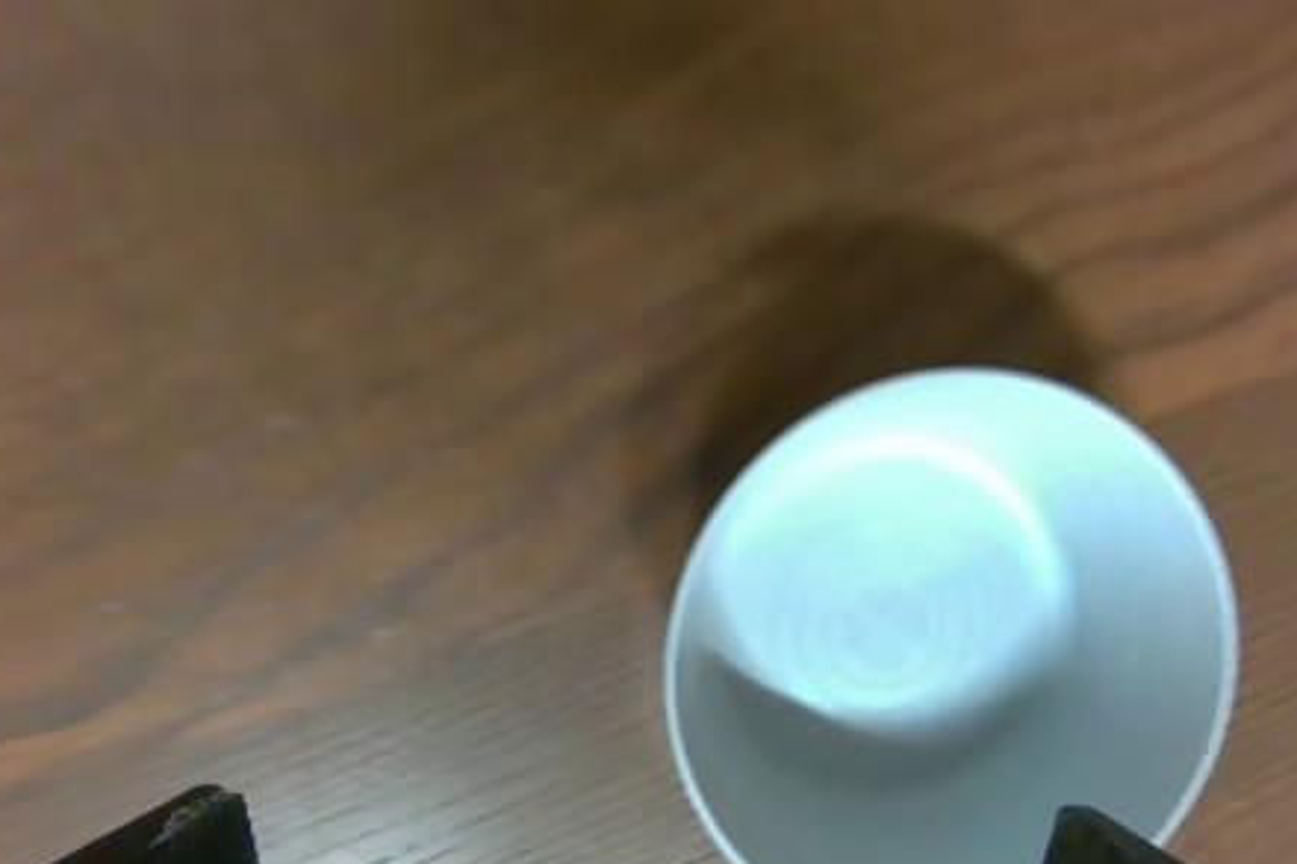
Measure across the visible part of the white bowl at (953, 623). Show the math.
True size: about 12.3 cm
Edges: (705, 828), (1185, 486)
Size in pixels = sqrt((1185 - 705)^2 + (828 - 486)^2) = 589 px
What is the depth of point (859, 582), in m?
0.24
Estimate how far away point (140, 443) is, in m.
0.22
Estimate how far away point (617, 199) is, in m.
0.23
